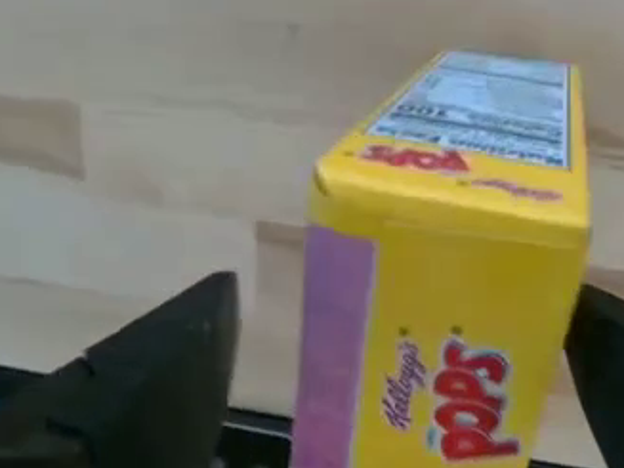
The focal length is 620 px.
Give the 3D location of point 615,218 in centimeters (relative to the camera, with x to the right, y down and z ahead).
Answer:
(10.4, -0.5, 20.7)

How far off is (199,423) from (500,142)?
73mm

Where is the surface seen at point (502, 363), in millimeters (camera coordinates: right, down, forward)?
(30, 21, 98)

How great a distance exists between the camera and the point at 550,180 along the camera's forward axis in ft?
0.331

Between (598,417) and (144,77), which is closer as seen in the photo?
(598,417)

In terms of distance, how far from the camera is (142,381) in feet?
0.236

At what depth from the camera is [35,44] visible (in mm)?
226

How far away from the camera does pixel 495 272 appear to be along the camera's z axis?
92mm

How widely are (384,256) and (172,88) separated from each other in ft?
0.494

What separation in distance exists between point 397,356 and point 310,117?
0.420 ft

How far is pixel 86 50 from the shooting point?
223 mm

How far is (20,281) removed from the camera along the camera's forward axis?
11.00 inches

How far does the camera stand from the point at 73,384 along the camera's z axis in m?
0.071

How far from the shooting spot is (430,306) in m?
0.097

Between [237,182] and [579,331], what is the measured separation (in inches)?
6.11

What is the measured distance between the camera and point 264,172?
22.9cm

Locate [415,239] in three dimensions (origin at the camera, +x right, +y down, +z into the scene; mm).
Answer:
(16, 1, 93)

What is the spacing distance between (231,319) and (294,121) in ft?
0.415

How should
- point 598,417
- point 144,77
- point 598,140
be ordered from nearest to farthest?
point 598,417
point 598,140
point 144,77

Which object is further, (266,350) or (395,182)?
(266,350)

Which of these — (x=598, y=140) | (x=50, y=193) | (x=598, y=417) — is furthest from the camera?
(x=50, y=193)

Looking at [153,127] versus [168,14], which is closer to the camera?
[168,14]
